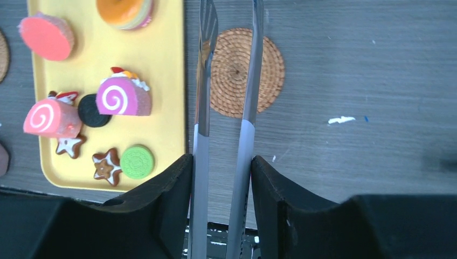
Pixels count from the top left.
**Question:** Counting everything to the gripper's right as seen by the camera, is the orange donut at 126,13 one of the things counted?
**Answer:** no

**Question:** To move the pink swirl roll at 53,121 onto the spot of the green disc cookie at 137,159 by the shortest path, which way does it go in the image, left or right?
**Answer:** right

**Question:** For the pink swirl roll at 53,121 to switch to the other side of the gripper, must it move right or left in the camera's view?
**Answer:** right

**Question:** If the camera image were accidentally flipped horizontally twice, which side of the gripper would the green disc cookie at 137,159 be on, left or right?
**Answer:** left

